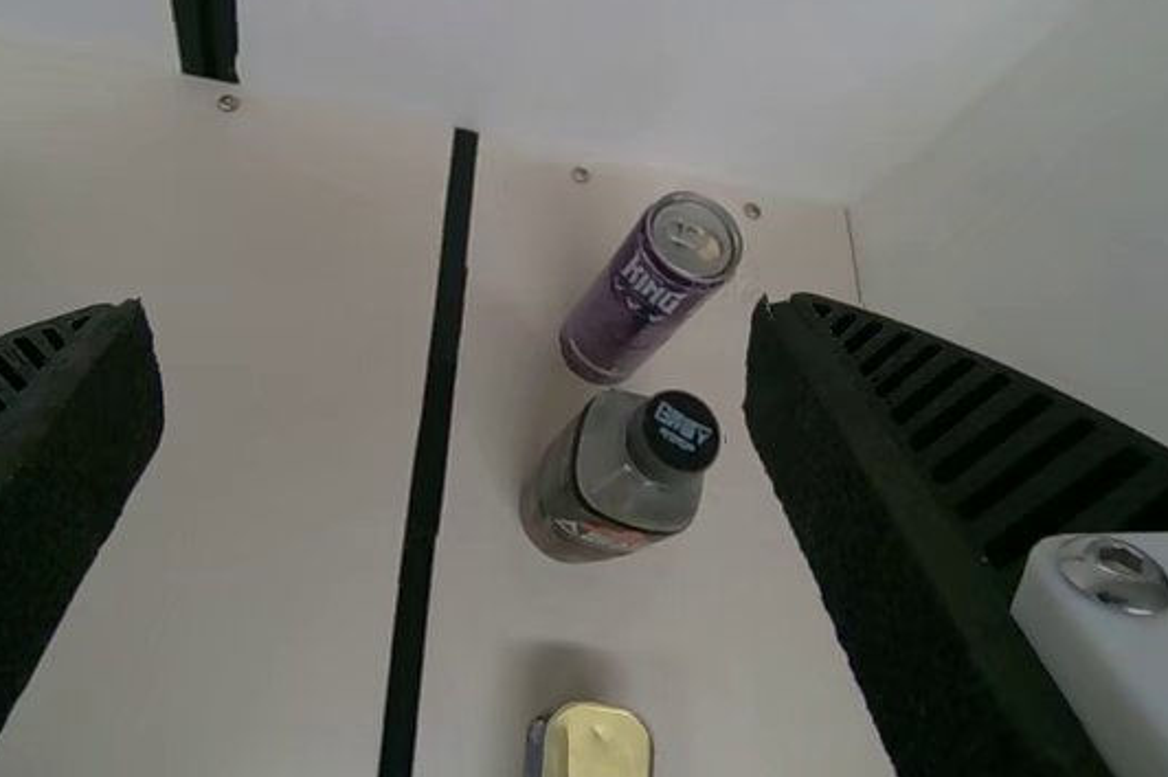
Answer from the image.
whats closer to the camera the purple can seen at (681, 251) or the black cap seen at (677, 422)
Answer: The black cap
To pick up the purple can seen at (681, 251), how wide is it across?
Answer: About 2.0 in
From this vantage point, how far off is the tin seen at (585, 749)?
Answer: About 16.6 in
